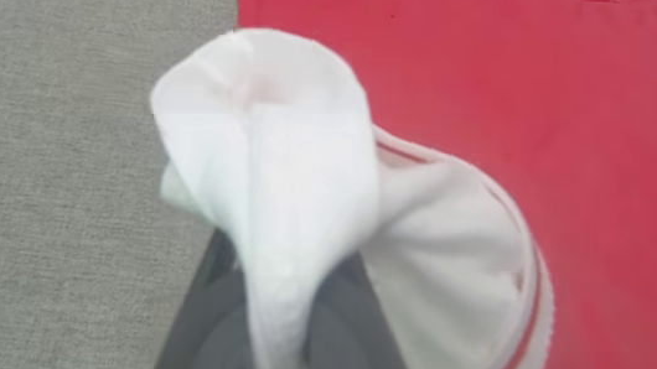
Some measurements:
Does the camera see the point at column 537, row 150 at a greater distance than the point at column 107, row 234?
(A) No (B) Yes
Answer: B
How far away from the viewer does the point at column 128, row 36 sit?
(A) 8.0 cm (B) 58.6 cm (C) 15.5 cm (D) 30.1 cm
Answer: D
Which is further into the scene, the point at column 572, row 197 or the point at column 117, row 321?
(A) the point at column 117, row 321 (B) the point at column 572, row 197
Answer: B
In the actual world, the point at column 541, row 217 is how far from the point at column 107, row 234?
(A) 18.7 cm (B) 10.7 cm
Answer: A
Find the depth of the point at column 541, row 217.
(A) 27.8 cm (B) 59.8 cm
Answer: A
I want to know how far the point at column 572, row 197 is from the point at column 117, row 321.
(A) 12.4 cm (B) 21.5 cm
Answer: B
